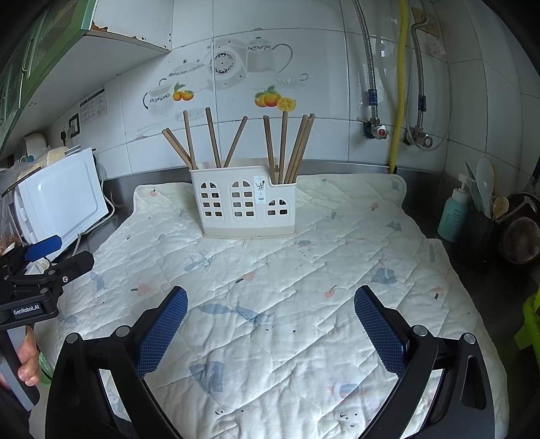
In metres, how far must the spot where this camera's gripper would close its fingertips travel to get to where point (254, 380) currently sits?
0.13

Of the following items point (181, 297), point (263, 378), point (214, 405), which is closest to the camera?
point (181, 297)

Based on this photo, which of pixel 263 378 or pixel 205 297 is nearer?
pixel 263 378

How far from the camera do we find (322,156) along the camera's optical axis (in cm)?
49.4

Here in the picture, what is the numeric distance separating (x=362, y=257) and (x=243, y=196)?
235 mm

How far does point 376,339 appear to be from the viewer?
3.03 inches

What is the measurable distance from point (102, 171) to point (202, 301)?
0.68 m

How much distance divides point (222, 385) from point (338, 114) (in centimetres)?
56.0

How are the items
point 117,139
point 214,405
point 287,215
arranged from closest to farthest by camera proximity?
point 214,405 → point 287,215 → point 117,139

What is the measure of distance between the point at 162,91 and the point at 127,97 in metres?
0.14

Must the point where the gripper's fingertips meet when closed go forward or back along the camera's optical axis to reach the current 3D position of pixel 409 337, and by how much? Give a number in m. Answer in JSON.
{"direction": "back", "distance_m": 0.070}

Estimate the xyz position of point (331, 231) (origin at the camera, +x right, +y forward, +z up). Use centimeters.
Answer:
(12.8, 41.6, -0.3)

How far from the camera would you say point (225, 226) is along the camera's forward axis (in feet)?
1.31

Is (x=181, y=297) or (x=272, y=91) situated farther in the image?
(x=272, y=91)

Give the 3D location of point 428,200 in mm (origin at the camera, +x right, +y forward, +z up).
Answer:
(468, 474, 86)

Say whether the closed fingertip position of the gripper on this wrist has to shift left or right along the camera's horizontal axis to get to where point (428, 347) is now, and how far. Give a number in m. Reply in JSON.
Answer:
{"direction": "right", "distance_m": 0.057}

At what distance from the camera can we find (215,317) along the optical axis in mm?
248

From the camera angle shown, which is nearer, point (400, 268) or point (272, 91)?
point (400, 268)

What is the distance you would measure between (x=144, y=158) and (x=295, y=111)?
1.526 ft

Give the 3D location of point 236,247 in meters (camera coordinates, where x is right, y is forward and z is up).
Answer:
(-0.061, 0.386, -0.032)

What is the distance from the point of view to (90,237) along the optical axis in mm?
471

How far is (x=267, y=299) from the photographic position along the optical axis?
27.2 centimetres

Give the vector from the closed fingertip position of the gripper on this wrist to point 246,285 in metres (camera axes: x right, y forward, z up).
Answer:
(-0.034, 0.167, -0.046)

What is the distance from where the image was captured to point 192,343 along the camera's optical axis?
0.696 ft

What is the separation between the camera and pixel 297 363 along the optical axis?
0.19 metres

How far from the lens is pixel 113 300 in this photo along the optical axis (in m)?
0.26

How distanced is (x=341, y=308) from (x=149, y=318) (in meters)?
0.24
